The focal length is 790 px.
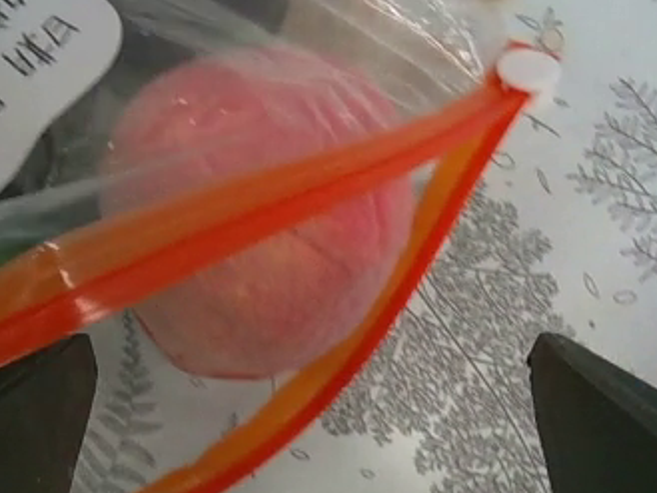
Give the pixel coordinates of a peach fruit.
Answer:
(236, 124)

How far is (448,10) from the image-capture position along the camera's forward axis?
0.250m

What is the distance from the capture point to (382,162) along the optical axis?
0.149m

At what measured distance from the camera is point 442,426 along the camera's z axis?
0.786 ft

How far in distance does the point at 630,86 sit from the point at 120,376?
0.611ft

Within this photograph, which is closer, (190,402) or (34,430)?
(34,430)

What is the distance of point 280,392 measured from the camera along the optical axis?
0.226 m

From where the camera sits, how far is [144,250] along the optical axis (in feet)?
0.419

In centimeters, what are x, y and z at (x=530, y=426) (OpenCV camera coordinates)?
(6.3, 5.6, 24.4)

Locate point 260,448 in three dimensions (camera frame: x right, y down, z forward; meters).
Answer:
(-0.019, 0.057, 0.220)

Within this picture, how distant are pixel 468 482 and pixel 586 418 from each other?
5.08 inches

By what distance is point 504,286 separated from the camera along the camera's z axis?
24.7cm

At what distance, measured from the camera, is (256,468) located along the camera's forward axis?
0.229m

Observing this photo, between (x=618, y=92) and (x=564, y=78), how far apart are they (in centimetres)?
1.9

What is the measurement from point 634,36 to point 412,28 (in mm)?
77

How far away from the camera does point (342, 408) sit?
0.771 feet

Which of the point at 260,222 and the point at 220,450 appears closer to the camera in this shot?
the point at 260,222

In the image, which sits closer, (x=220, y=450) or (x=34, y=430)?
(x=34, y=430)
